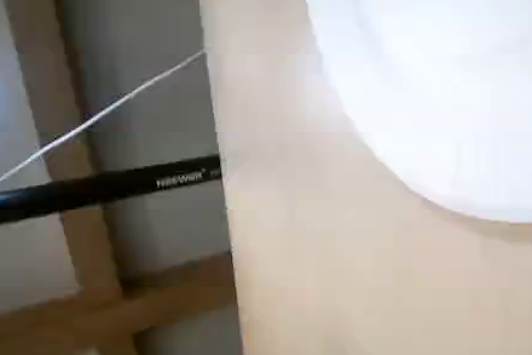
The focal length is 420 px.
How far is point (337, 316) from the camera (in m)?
0.240
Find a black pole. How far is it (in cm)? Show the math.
Location: (102, 187)
Edges: (89, 174), (95, 204)
Apparent size = √((95 − 89)² + (204 − 174)²) = 31 px
Real size ≈ 2.8 cm
Distance from the camera = focal length × real size ÷ apparent size = 420 × 2.8 ÷ 31 = 37.9 cm
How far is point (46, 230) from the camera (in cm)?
71.7
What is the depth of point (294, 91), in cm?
23.2
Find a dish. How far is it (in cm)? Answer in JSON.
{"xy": [512, 39], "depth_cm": 12.0}
